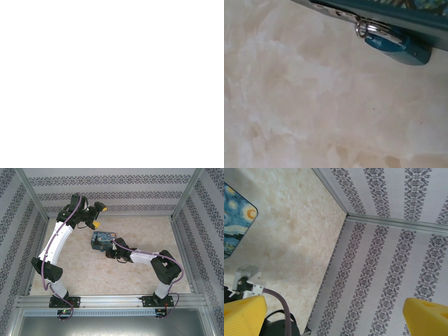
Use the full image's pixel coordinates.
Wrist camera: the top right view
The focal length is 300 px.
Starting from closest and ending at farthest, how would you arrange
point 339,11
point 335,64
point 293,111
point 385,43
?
point 339,11 < point 385,43 < point 335,64 < point 293,111

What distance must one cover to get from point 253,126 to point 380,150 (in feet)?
0.414

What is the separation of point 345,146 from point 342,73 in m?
0.046

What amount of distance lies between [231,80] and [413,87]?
0.609 feet

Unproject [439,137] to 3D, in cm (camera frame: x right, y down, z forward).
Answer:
(5.1, 2.6, 14.4)

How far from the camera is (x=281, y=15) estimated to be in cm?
24.3

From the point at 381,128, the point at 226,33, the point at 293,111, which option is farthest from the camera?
the point at 226,33

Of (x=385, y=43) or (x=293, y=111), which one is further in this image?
(x=293, y=111)

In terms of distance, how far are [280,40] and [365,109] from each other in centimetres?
10.0

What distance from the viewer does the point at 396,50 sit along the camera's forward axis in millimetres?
138

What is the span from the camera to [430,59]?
0.154 meters

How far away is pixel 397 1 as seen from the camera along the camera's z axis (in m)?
0.083

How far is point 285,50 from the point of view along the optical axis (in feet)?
0.766

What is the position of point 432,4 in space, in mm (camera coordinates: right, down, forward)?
(24, -20, 76)

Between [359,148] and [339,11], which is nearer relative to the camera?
[339,11]

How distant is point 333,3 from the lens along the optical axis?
0.102 m

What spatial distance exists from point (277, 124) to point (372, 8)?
0.160 meters

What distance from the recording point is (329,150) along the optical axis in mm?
190

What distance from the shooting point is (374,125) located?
0.171 metres

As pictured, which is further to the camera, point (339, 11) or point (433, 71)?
point (433, 71)

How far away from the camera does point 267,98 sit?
0.241 meters

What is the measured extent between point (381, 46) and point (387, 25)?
17 millimetres

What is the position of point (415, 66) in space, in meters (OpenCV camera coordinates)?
(0.042, -0.009, 0.159)
